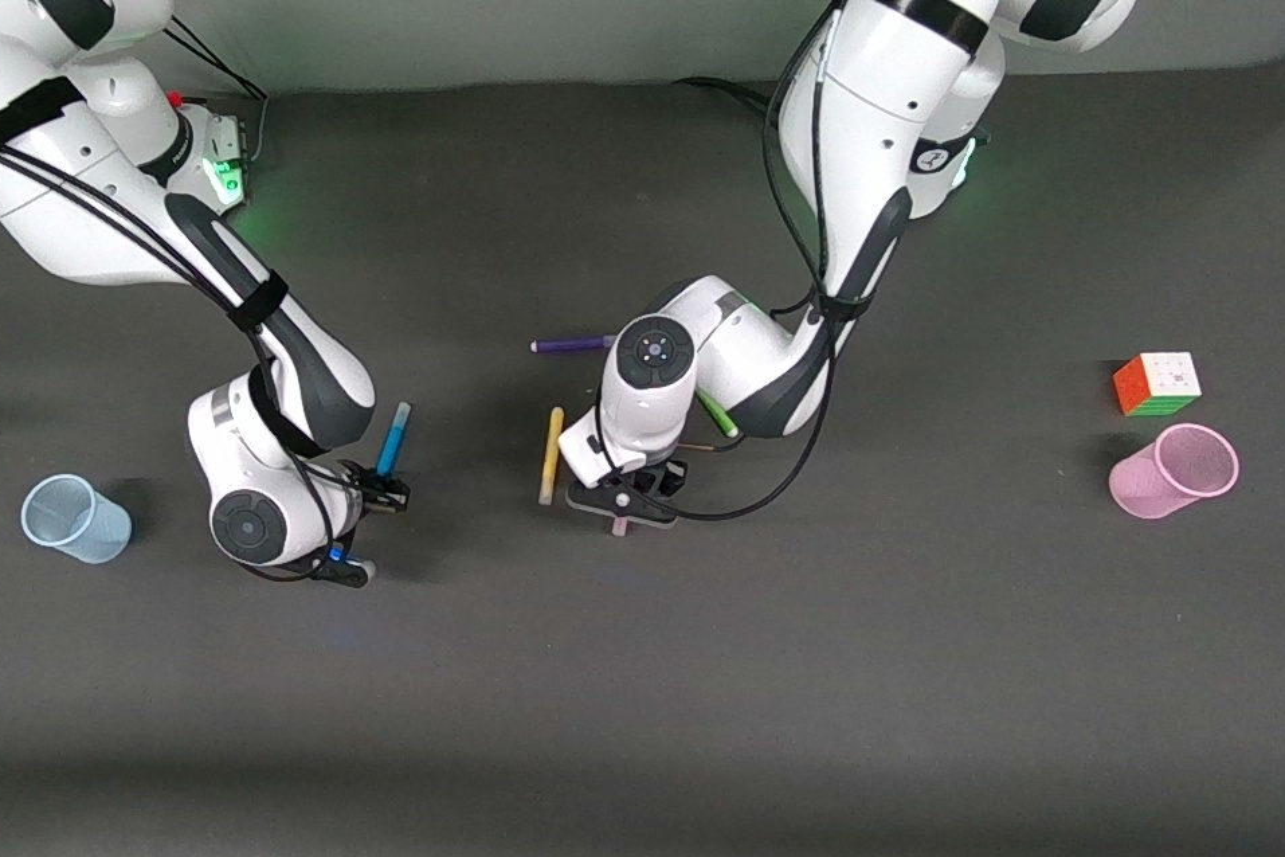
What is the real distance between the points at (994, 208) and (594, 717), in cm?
90.0
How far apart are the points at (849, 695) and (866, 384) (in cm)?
40.1
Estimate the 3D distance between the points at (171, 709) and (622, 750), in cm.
52.8
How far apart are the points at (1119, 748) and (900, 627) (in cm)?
25.7
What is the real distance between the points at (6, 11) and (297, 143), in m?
0.682
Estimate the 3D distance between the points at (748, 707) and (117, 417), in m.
0.887
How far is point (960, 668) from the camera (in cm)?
101.1
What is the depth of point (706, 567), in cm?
106.6
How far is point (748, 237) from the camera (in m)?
1.224
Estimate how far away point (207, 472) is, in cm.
78.5
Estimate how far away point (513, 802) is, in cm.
98.5
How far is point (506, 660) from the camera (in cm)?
103.9
